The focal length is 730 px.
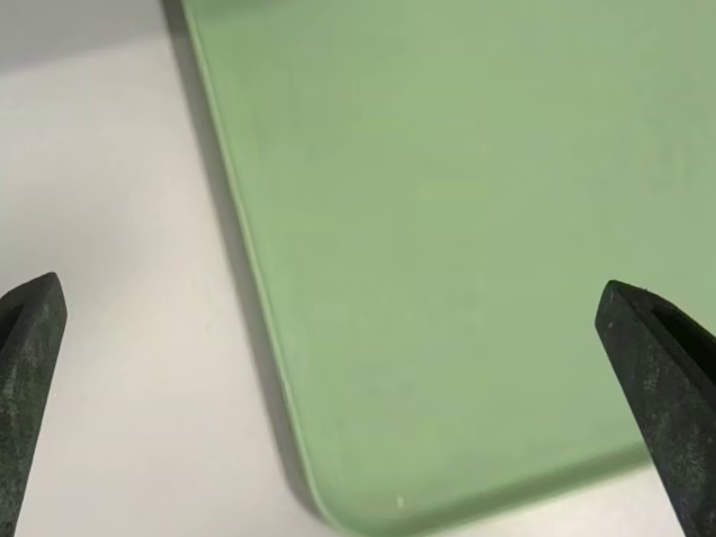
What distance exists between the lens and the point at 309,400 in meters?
0.295

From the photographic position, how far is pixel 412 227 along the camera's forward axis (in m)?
0.312

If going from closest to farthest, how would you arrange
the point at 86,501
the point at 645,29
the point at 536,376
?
the point at 86,501 → the point at 536,376 → the point at 645,29

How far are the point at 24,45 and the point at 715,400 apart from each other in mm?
277

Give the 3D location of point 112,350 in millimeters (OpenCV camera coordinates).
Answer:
(-98, 33, 278)

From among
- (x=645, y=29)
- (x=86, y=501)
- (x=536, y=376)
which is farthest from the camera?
(x=645, y=29)

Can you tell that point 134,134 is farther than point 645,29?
No

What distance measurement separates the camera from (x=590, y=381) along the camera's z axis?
0.326 metres

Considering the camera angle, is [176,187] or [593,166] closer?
[176,187]

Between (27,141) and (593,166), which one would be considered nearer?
(27,141)

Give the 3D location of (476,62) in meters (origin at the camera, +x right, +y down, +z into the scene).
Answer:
(0.050, -0.088, 0.326)

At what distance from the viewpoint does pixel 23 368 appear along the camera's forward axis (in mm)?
97

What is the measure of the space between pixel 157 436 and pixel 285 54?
165mm

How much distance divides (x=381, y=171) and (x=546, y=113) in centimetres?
7.9

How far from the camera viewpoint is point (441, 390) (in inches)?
12.18

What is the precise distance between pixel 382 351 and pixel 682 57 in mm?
192

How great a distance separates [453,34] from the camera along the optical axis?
0.325 m

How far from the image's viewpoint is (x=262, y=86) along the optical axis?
30.3 cm

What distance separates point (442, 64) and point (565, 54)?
57 millimetres

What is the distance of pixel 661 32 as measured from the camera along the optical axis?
349mm

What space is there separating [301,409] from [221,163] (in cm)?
10.5

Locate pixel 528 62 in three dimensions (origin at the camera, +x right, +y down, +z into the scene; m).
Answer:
(0.072, -0.089, 0.332)

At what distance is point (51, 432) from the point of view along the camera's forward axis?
27.0cm
